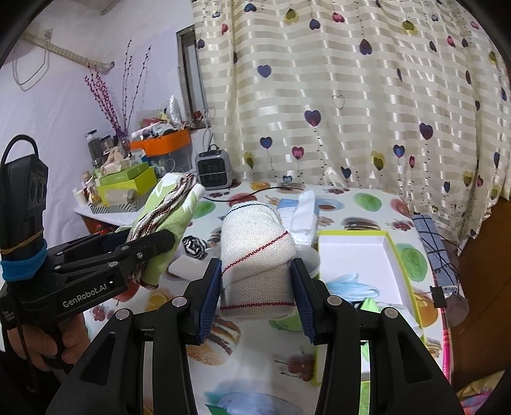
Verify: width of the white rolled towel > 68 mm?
no
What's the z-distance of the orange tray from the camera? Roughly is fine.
727 mm
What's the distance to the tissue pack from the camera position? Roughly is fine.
347 mm
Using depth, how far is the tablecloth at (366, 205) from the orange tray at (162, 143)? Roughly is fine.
788 mm
